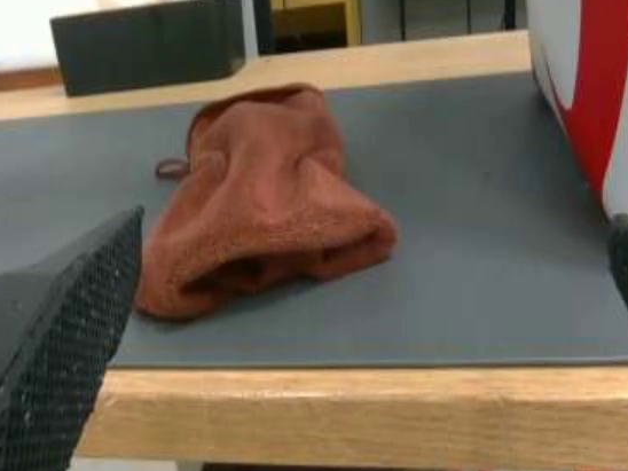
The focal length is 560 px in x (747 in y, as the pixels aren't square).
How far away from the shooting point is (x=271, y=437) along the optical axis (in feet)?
0.662

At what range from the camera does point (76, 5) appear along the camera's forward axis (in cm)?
91.4

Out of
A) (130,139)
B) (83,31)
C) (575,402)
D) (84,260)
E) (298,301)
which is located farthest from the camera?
(83,31)

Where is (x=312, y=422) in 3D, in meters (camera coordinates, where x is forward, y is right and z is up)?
(0.197, -0.001, -0.049)

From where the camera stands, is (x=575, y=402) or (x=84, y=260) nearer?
(x=84, y=260)

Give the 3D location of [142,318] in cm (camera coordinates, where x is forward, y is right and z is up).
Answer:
(24.6, -7.5, -2.7)

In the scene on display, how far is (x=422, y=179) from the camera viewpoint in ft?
1.144

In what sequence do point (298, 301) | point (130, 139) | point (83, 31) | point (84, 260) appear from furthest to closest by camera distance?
point (83, 31), point (130, 139), point (298, 301), point (84, 260)

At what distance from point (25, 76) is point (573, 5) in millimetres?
887

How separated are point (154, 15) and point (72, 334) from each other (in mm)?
704

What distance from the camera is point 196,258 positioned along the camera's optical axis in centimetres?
22.7

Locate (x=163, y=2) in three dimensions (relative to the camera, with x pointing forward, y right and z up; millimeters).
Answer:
(730, -199, 231)

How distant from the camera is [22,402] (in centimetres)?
7.8

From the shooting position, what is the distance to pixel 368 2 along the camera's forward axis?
2.829 m

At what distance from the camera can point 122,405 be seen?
21.0 cm

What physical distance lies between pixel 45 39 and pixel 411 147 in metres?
0.779

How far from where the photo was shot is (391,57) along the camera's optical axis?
743 mm

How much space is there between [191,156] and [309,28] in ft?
7.732

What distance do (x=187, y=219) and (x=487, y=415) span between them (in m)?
0.148

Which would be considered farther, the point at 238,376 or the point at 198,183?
the point at 198,183

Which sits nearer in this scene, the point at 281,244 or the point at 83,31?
the point at 281,244

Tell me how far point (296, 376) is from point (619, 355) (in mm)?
111

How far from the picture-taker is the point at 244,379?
20.5cm
